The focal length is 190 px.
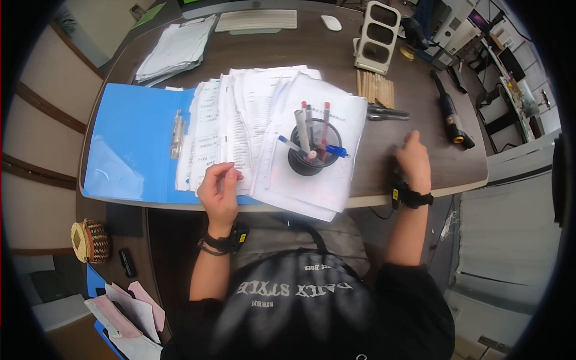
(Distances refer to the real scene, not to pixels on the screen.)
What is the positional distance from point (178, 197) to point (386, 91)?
0.626 meters

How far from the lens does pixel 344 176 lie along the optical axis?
0.390 metres

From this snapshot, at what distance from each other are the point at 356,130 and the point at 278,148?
18.9cm

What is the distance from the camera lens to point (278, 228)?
0.521m

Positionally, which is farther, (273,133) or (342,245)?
(342,245)

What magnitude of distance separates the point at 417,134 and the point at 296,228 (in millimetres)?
412

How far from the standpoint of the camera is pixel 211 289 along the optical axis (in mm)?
338

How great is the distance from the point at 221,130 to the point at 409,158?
0.412 m

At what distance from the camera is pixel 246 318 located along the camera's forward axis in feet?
0.747

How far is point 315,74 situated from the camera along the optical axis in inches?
17.17

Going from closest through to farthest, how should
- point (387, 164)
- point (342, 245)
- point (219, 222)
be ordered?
point (219, 222) < point (387, 164) < point (342, 245)

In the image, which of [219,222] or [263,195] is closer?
[219,222]

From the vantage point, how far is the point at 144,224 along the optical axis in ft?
1.606

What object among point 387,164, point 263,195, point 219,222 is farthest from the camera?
point 387,164

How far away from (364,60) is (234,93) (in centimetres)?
38.5

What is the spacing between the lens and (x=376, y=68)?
433mm

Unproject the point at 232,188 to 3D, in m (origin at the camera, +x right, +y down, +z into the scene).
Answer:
(-0.091, 0.012, 0.317)

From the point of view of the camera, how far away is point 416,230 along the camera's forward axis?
320 millimetres

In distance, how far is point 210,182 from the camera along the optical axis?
0.294 m

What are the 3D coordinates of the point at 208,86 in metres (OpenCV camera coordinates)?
(-0.196, -0.245, 0.403)

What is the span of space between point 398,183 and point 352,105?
0.218 meters

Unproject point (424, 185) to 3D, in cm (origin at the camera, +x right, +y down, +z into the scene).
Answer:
(28.3, 0.7, 29.6)
